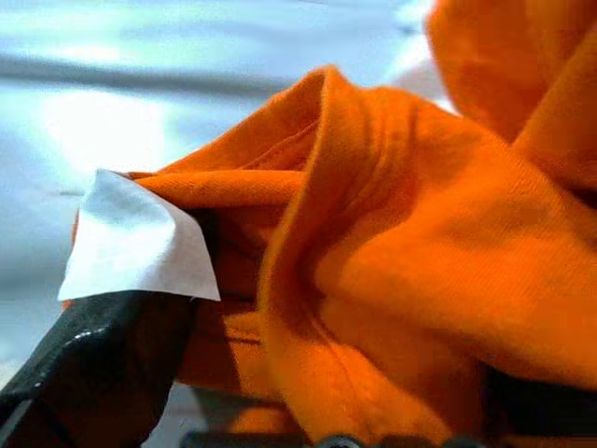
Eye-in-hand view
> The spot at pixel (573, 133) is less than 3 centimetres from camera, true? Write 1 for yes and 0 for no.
0
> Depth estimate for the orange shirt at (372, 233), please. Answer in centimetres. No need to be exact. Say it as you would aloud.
Seven centimetres
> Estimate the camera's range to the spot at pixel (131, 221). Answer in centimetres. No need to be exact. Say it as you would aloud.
Seven centimetres
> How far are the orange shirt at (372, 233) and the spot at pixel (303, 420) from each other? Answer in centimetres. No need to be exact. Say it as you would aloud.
Four centimetres
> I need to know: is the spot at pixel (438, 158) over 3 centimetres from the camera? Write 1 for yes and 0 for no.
1
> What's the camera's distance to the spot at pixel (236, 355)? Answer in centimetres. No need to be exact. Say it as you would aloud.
Nine centimetres
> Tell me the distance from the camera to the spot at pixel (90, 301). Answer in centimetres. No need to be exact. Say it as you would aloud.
Six centimetres
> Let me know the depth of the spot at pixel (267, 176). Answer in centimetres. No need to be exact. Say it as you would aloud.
Eight centimetres
